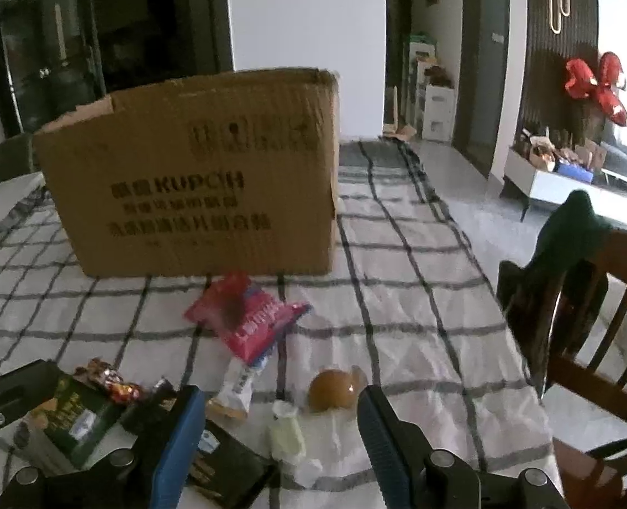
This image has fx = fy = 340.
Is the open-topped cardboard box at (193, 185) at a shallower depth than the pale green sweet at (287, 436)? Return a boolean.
False
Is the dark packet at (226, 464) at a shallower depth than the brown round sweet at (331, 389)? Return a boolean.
True
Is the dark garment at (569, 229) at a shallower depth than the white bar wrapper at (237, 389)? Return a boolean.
False
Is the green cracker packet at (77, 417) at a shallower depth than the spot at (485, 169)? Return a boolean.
True
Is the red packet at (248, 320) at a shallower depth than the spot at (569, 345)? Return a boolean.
True
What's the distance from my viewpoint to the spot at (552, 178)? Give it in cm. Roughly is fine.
Around 172 centimeters
